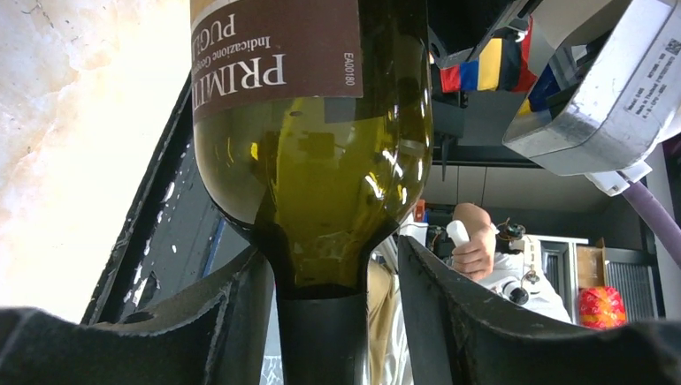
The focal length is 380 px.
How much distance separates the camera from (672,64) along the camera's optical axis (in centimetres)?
9.2

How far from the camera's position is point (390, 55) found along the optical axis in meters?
0.093

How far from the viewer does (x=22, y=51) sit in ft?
0.540

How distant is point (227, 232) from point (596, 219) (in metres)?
4.794

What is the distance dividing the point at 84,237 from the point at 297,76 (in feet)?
0.571

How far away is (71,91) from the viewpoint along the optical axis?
186 mm

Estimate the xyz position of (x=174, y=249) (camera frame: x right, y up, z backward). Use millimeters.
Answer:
(-114, -39, -260)

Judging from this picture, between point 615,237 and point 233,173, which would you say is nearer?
point 233,173

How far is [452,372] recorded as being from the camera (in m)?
0.078

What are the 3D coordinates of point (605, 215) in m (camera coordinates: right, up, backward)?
(2.865, -0.253, -4.122)

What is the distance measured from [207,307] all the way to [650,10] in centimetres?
12.1

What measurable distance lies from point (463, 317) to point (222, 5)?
8.9 centimetres

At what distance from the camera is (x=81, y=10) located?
188 millimetres

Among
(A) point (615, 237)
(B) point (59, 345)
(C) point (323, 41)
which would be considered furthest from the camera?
(A) point (615, 237)

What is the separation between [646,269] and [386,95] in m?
4.594

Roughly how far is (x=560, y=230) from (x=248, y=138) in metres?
4.862

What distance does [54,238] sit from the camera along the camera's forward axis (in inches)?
7.17

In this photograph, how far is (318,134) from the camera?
0.297 feet

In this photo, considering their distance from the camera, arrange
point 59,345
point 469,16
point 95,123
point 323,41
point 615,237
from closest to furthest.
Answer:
point 59,345 < point 323,41 < point 469,16 < point 95,123 < point 615,237

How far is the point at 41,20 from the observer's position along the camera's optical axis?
17.1 cm

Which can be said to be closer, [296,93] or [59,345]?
[59,345]

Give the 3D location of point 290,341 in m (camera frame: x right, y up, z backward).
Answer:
(-0.014, -0.043, -0.109)

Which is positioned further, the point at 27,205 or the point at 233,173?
the point at 27,205
